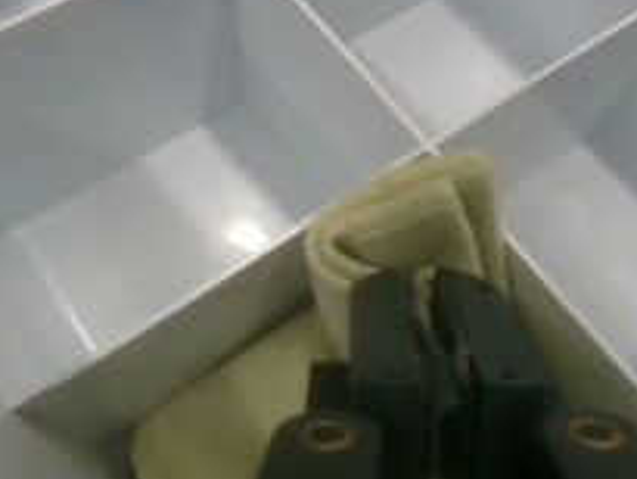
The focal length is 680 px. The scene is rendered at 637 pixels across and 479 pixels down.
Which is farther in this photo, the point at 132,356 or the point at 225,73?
the point at 225,73

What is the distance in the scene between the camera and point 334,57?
0.409 ft

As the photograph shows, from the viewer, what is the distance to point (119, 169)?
0.17 meters

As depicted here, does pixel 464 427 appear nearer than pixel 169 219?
Yes

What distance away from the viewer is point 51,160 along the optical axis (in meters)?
0.15

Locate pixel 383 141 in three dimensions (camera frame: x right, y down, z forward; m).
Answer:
(0.012, -0.018, 0.125)

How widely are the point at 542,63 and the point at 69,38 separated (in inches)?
4.88

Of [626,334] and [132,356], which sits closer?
[132,356]

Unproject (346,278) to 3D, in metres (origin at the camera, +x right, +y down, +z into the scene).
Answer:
(0.004, 0.006, 0.094)

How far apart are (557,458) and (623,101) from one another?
13.3 centimetres

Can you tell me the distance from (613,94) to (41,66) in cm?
12.5

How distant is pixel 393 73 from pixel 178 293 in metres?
0.08

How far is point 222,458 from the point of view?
110 mm

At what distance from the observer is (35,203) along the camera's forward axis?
162 millimetres

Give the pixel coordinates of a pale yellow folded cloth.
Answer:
(405, 219)

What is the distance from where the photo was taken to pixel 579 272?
165 millimetres

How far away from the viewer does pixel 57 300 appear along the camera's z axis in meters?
0.16

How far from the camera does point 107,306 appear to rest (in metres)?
0.16
